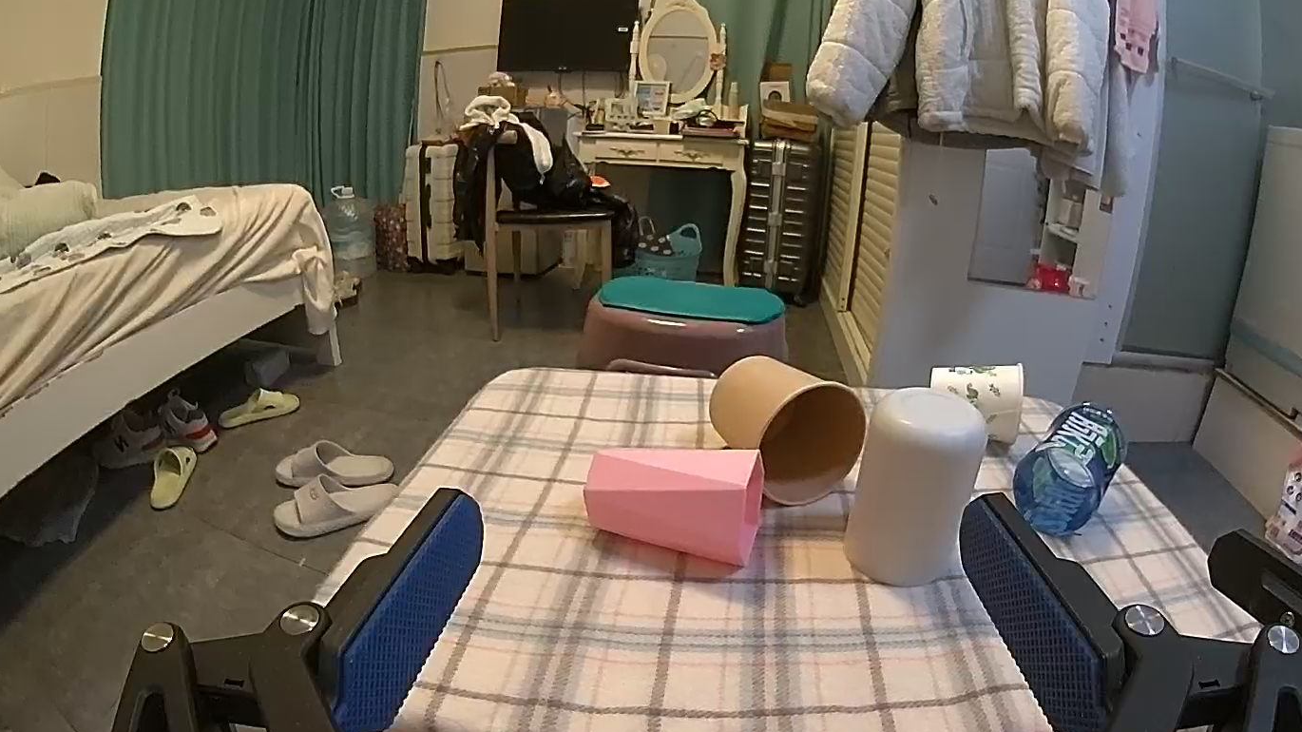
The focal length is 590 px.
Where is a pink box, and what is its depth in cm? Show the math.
Location: (680, 500)
Edges: (672, 548), (673, 450)
Apparent span = sqrt((673 - 672)^2 + (548 - 450)^2) = 98 px
Real span ≈ 5.6 cm
Depth = focal length * real span / apparent span = 590 * 5.6 / 98 = 33.7 cm
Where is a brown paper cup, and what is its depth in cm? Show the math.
Location: (807, 423)
Edges: (743, 358), (839, 482)
Apparent span = sqrt((839 - 743)^2 + (482 - 358)^2) = 157 px
Real span ≈ 11.4 cm
Depth = focal length * real span / apparent span = 590 * 11.4 / 157 = 42.8 cm
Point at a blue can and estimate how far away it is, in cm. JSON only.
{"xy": [1065, 474], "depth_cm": 33.1}
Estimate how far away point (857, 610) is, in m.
0.29
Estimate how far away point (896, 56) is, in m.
1.02
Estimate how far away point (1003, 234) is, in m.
1.47
